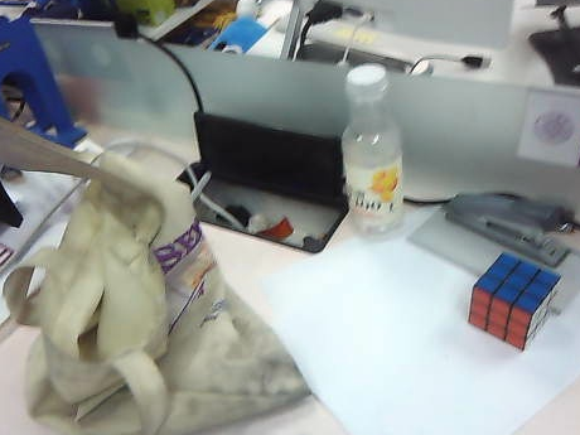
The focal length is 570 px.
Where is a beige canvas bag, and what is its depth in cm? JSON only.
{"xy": [144, 269], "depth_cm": 46.8}
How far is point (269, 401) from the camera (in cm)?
53.2
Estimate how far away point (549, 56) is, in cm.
80.4
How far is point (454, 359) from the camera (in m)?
0.551
